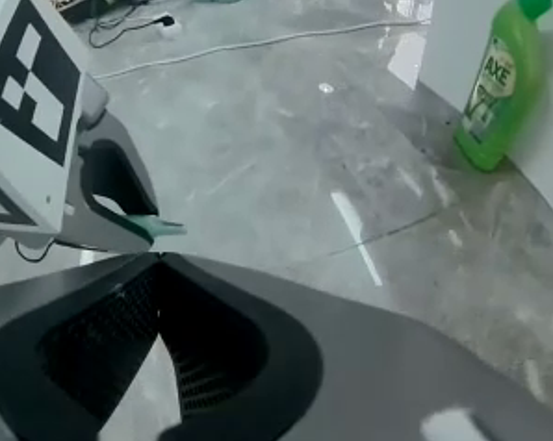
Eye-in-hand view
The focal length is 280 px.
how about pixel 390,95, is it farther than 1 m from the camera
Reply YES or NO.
NO

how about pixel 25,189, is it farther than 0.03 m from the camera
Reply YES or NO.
YES

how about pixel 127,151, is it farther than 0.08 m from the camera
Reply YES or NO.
YES

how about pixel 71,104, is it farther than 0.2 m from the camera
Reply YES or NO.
NO

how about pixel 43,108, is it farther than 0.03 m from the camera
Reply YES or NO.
YES

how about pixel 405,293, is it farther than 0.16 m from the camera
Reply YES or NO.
YES

